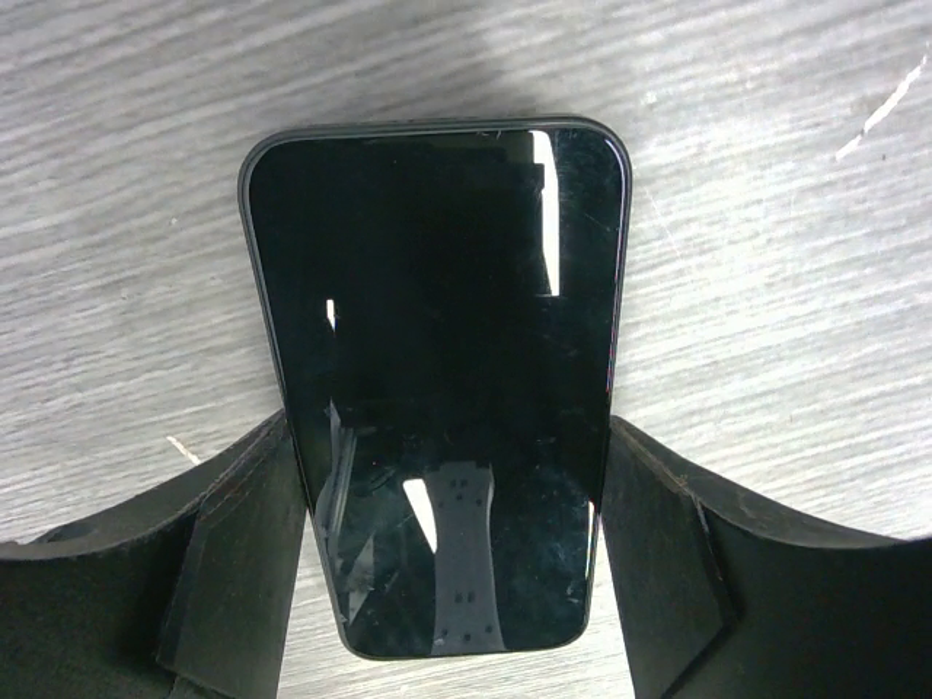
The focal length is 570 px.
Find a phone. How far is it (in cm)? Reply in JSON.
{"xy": [439, 262], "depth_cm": 10.6}
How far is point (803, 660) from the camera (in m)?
0.063
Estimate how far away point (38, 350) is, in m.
0.140
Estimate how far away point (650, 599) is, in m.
0.103
